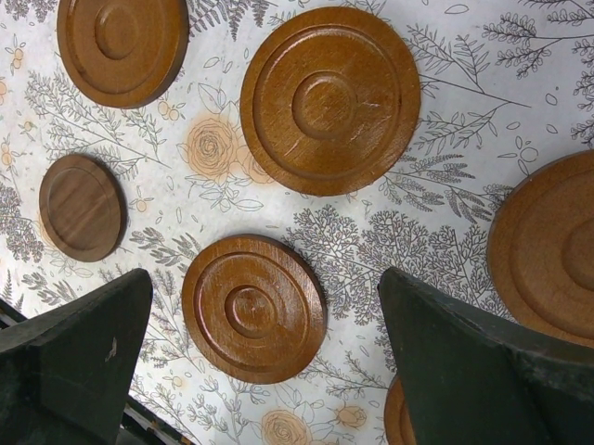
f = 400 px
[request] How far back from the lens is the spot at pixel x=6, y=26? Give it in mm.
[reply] 318
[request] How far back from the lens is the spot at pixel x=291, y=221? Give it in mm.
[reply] 273
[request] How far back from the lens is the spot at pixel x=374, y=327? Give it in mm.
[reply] 268
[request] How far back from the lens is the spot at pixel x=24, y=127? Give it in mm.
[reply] 330
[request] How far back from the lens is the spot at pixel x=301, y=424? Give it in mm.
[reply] 297
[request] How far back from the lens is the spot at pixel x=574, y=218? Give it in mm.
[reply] 217
